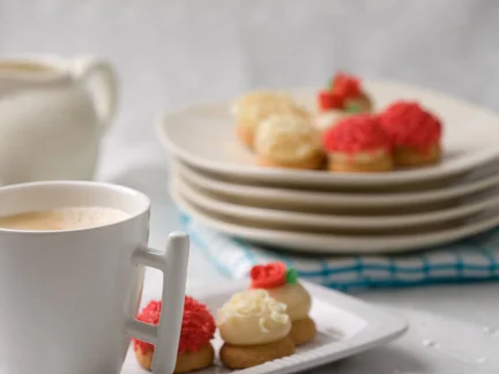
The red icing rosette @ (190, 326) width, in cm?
3.7 cm
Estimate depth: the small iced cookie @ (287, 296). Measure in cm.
81.2 cm
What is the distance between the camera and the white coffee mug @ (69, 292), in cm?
72.9 cm
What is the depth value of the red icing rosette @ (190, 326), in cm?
78.5 cm
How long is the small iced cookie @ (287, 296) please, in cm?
4.4 cm
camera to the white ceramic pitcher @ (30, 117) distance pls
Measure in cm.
104.4 cm
